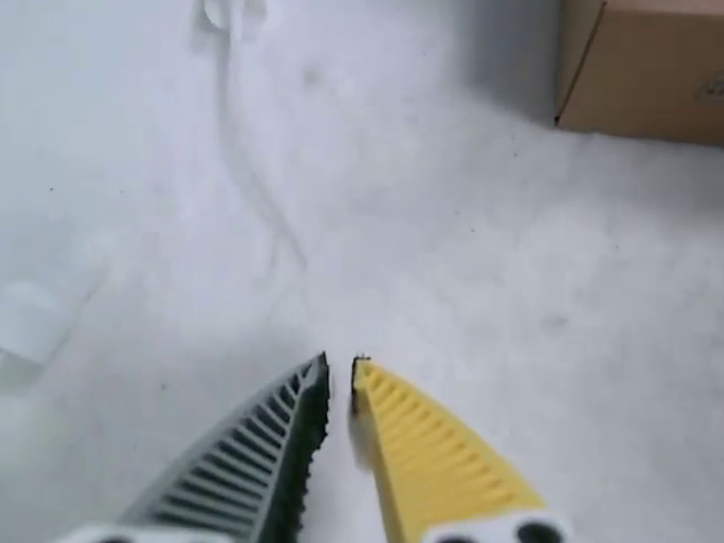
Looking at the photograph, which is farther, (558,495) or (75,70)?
(75,70)

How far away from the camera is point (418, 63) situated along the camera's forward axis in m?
0.221

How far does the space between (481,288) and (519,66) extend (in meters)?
0.097

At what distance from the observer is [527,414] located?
0.180 meters

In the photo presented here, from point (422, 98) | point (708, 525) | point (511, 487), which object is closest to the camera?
point (511, 487)

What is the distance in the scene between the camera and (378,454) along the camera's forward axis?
10.3 cm

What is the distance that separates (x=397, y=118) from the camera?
0.707 feet

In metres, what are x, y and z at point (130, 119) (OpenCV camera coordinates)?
(-0.100, -0.065, 0.225)

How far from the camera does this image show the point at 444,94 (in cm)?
21.5

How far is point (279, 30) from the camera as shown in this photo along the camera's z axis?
0.765 ft

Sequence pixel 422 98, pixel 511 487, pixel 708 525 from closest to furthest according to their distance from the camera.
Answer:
pixel 511 487 < pixel 708 525 < pixel 422 98

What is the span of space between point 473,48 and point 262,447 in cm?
18.9

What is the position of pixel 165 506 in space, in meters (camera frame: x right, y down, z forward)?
(-0.031, 0.037, 0.082)

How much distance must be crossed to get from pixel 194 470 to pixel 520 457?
0.399 feet

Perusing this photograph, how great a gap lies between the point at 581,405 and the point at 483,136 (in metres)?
0.109

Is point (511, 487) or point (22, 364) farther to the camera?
point (22, 364)

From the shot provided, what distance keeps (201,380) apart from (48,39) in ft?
0.586

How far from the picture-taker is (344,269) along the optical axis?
20.1 centimetres

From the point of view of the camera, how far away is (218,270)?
0.204 m

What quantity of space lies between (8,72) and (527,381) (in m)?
0.259

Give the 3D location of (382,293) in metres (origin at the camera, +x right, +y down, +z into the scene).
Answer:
(0.008, 0.008, 0.197)

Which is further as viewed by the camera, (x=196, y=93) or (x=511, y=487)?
(x=196, y=93)

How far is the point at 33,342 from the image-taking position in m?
0.193
